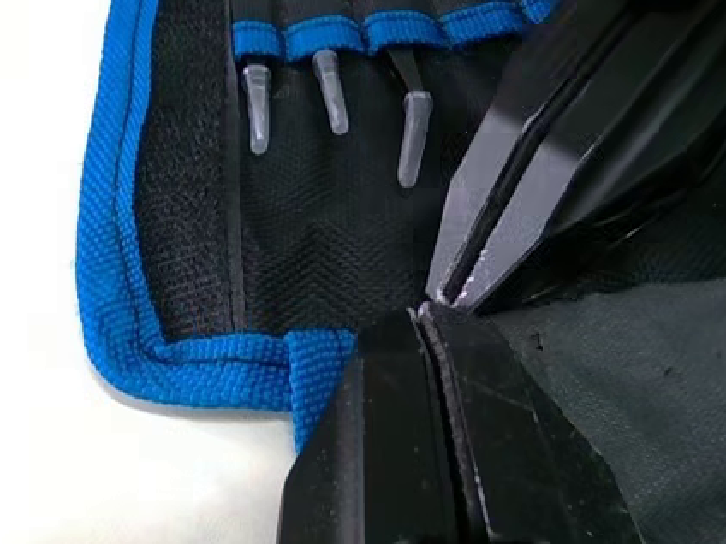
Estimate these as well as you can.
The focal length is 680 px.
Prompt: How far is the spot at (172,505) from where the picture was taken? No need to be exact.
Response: 96 mm

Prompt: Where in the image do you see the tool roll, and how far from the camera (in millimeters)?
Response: (324,228), 118 mm

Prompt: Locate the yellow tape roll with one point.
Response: not in view

